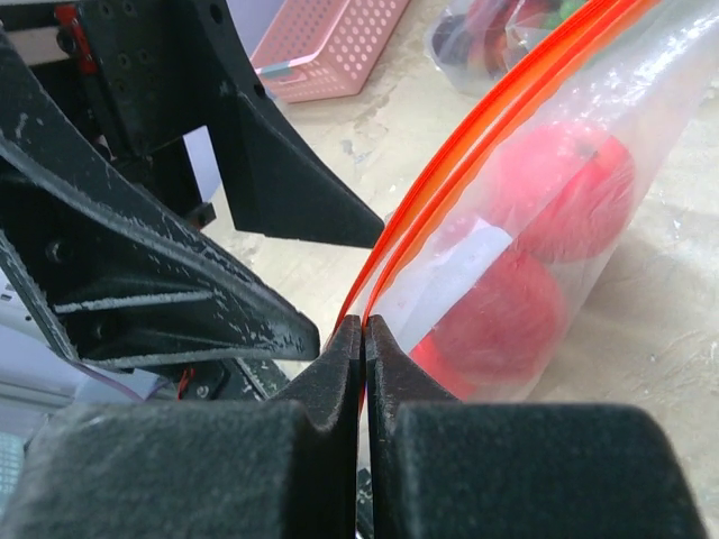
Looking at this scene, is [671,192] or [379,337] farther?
[671,192]

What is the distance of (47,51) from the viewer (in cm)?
13.4

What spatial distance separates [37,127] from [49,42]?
47mm

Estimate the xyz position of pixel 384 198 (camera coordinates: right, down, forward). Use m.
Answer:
(0.019, -0.083, 0.474)

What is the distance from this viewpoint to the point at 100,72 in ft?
0.48

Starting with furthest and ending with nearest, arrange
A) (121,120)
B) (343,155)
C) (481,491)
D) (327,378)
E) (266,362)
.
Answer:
(343,155) > (266,362) > (121,120) > (327,378) > (481,491)

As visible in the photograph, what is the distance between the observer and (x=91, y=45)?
14.0 cm

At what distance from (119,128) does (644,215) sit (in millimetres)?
308

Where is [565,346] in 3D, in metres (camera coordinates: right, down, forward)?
(0.132, 0.047, 0.292)

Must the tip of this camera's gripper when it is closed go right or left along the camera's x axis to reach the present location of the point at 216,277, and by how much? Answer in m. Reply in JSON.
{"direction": "left", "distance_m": 0.041}

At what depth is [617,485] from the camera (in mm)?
31

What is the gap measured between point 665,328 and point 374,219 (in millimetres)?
197

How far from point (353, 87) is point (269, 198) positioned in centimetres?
45.1

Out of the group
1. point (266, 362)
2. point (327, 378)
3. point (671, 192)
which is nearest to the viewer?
point (327, 378)

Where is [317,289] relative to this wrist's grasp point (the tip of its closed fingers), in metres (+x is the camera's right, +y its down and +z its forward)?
(-0.053, -0.001, 0.333)

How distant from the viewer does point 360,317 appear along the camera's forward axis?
14.1cm

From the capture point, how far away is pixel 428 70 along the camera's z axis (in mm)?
521

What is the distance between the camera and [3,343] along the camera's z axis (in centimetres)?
69.5

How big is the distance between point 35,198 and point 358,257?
1.145 ft

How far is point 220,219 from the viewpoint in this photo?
71.8 centimetres

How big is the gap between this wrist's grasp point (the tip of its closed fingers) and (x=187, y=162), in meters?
0.12

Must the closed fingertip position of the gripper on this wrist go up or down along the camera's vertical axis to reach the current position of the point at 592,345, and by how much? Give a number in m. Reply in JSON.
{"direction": "down", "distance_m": 0.029}

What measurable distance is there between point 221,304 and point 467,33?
38.0cm

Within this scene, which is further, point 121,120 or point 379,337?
point 121,120

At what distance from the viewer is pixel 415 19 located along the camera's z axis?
1.934ft

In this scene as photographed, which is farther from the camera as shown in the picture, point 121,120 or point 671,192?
point 671,192

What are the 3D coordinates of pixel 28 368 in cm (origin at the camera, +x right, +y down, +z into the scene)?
(-56.4, 15.6, 72.6)
